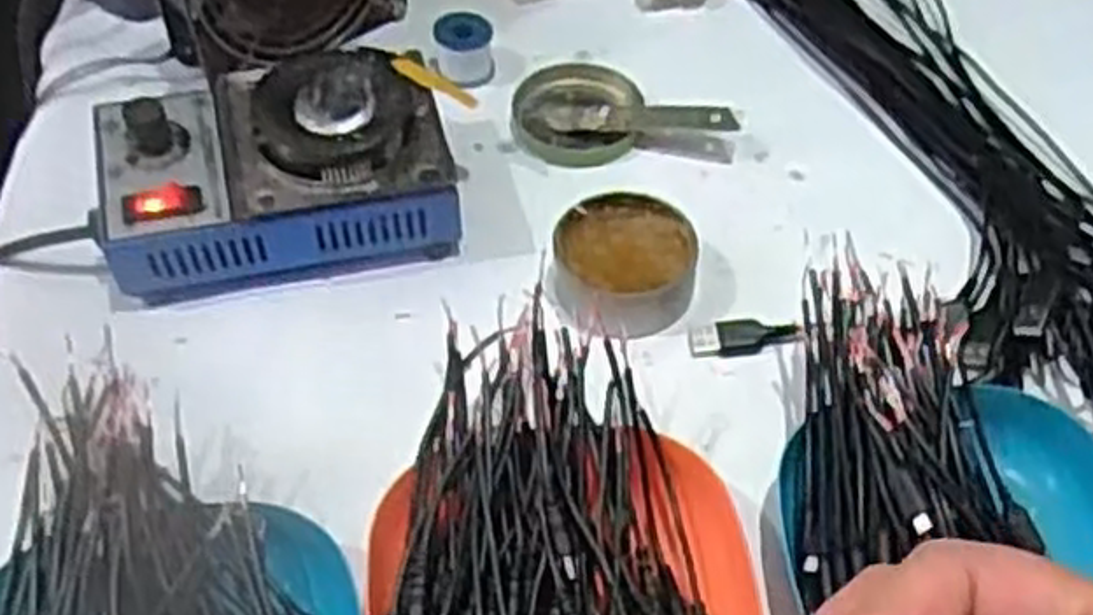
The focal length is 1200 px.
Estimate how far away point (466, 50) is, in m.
0.61
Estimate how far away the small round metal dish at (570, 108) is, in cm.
61.4
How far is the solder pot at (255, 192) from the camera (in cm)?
54.1
